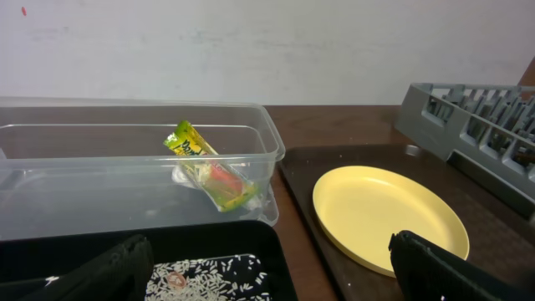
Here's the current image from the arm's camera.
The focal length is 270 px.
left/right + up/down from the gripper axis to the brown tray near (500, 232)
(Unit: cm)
right: 30.2 cm and down: 17.9 cm

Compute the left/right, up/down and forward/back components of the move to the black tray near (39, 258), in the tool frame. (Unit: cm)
left: 19.5 cm, down: 11.1 cm and forward: 9.4 cm

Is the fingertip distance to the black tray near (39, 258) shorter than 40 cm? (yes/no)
yes

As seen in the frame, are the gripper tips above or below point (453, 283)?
above

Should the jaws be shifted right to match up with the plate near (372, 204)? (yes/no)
yes

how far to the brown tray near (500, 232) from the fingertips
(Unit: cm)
~40.3 cm

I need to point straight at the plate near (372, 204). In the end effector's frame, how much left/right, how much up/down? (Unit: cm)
right: 14.0 cm and down: 15.5 cm

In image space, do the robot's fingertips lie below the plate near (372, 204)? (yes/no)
yes

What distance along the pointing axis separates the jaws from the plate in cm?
~22.8 cm

